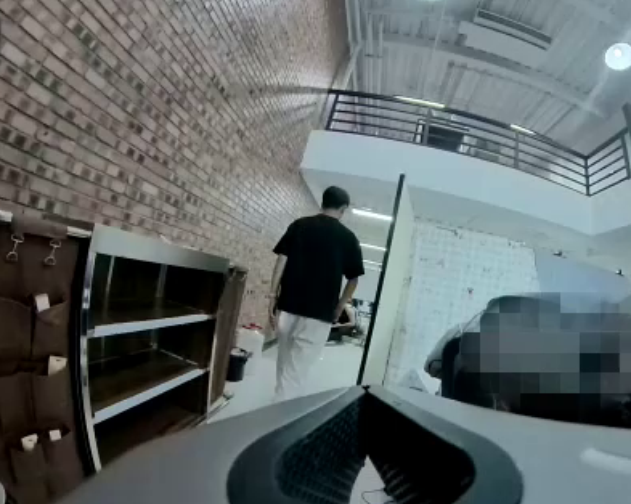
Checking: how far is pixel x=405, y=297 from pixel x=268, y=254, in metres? Roughly 1.681 m.
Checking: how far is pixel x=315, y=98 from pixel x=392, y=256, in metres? Roughly 2.802 m.
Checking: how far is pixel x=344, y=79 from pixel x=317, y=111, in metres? Roughly 1.094 m.
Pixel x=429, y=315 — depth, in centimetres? Roughly 195.3 cm.
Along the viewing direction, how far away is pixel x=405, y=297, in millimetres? Roughly 2045 mm.
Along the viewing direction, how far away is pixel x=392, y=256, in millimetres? Roughly 1451 mm.
